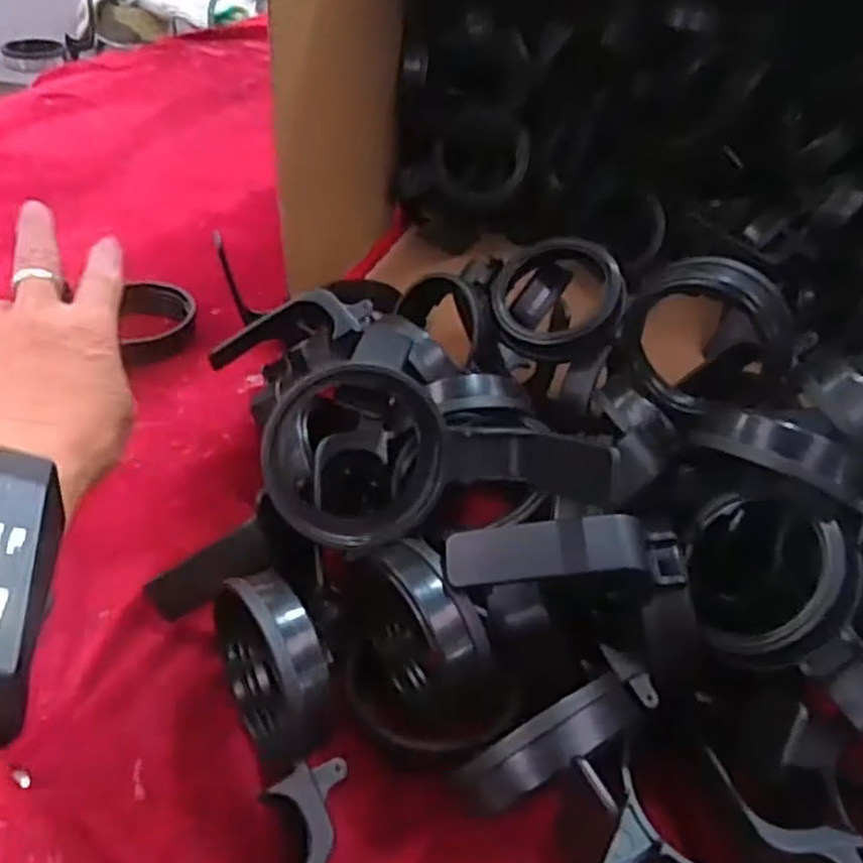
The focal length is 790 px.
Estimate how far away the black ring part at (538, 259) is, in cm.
43.3
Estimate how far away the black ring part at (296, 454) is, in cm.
31.0
